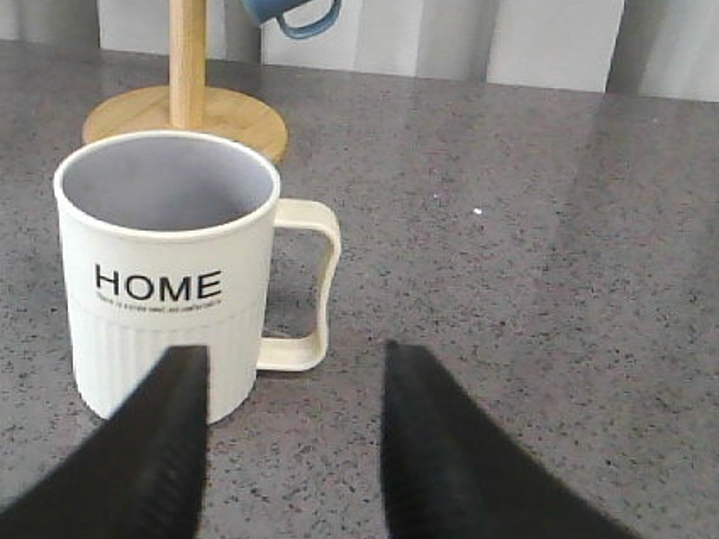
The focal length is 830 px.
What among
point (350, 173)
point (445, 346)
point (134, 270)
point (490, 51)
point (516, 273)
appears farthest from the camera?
point (490, 51)

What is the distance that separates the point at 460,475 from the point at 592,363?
1.105 ft

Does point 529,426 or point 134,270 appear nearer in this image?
point 134,270

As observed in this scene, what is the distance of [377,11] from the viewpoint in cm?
64.1

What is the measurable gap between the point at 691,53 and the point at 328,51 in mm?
285

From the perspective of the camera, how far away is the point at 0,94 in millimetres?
567

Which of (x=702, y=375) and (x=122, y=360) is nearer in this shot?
(x=122, y=360)

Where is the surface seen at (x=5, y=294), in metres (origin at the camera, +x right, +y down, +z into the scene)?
(-0.168, 0.012, 0.390)

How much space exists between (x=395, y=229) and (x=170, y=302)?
21.0cm

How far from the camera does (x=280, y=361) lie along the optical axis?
354mm

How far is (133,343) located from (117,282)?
0.090ft

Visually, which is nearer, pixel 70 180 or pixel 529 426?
pixel 70 180

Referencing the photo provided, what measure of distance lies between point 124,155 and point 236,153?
4.6 cm

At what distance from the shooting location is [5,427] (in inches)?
12.79

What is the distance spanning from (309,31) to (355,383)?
0.245 metres

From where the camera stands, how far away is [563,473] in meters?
0.345

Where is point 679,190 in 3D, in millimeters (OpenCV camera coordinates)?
(205, -52, 558)

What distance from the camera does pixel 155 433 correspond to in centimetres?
8.7

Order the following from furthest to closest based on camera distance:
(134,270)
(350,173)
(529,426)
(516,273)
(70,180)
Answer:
(350,173) > (516,273) > (529,426) > (70,180) > (134,270)

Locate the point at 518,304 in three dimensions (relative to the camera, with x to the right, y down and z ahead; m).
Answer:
(0.080, 0.017, 0.434)

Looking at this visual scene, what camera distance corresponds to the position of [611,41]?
2.150 ft

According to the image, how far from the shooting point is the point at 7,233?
1.415ft

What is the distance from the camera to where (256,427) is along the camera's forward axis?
0.342 meters
